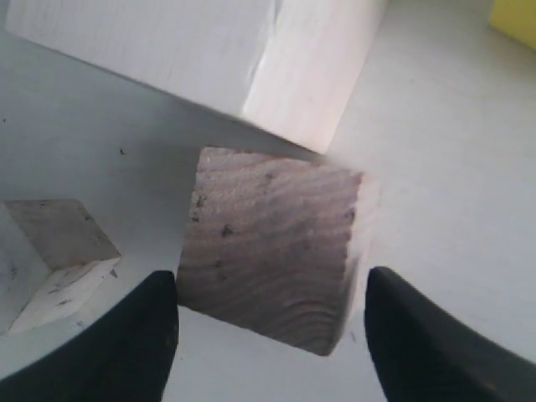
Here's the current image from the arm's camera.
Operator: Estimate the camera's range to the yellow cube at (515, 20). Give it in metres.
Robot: 0.125
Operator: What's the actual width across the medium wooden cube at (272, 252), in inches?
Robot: 2.0
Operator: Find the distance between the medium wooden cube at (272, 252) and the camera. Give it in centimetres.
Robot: 11.3
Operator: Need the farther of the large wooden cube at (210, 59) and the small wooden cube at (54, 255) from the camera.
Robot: small wooden cube
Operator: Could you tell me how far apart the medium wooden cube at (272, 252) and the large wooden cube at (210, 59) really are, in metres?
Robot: 0.053
